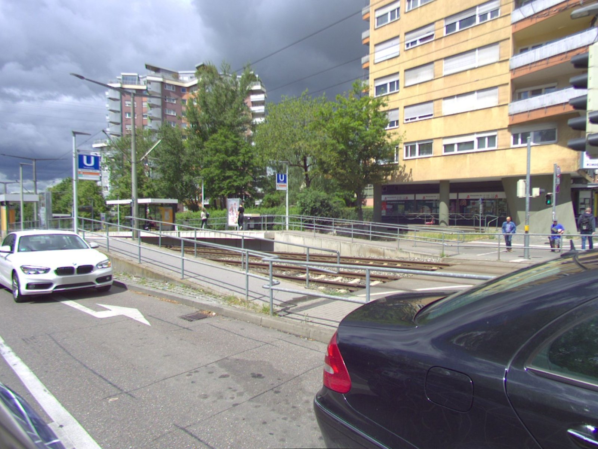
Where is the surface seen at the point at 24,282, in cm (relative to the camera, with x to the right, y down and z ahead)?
(-530, 108, 751)

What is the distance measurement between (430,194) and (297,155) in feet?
52.5

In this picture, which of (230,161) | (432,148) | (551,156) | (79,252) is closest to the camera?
(79,252)

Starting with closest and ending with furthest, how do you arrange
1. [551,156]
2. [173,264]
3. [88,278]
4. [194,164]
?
[88,278] < [173,264] < [551,156] < [194,164]

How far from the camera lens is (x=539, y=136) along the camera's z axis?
2695cm

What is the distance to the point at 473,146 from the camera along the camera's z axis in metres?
25.2

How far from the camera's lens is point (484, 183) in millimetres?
28287

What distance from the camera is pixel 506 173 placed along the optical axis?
23335 mm

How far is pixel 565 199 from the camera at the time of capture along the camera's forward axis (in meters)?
21.8

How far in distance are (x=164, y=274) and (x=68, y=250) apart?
80.6 inches

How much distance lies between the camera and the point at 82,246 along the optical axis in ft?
30.7

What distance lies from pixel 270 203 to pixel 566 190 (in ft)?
129

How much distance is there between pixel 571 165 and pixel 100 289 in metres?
24.0

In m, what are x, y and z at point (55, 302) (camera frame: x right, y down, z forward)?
(-4.79, 1.49, 7.62)

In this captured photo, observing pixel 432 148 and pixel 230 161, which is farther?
pixel 230 161

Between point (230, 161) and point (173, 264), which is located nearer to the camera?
point (173, 264)

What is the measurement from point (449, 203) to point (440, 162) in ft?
10.4

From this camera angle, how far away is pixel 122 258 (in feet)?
36.3

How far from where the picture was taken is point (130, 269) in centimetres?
1037

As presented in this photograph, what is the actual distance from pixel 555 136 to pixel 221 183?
41.2 m

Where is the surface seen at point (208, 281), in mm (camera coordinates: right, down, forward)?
(-2055, 1255, 8608)

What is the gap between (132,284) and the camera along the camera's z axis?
903 cm

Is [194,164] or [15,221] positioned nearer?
[15,221]
